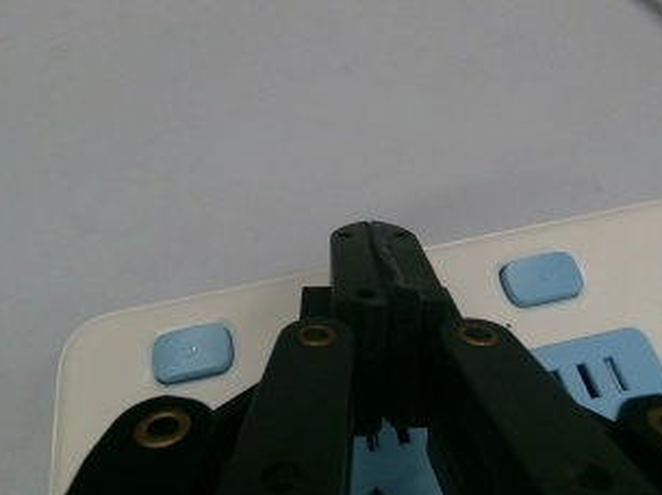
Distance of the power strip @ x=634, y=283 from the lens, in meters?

0.111 meters

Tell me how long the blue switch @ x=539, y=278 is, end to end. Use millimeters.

19 millimeters

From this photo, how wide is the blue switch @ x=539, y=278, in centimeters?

1.2 centimeters

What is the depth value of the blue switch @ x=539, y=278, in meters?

0.111 meters

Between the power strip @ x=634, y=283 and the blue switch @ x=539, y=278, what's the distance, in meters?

0.023 meters

